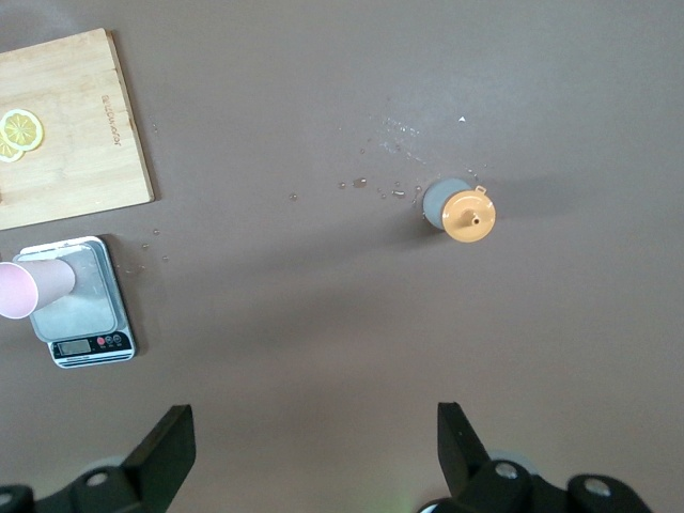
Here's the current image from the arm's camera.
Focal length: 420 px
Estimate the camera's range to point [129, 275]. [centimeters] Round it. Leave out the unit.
65
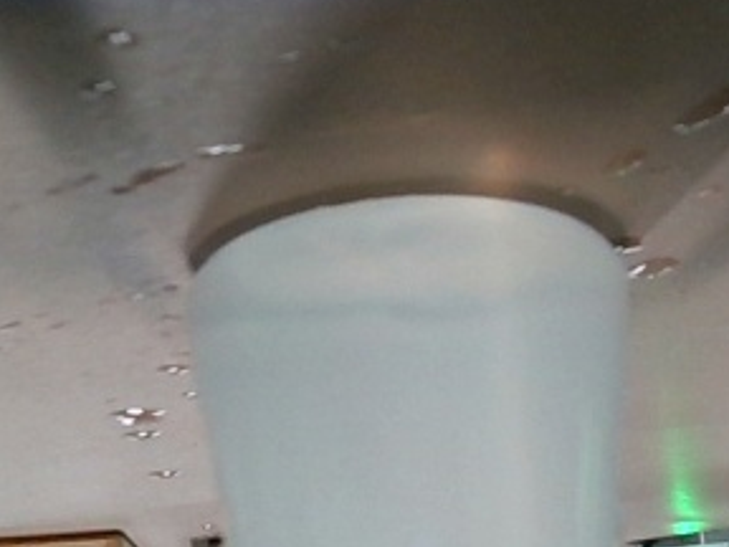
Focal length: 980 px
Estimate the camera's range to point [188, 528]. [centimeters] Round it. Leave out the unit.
57
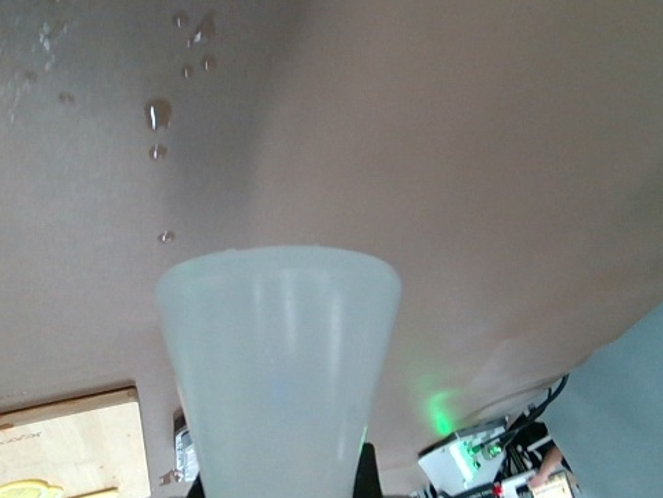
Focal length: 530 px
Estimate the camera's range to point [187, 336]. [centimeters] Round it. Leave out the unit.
14
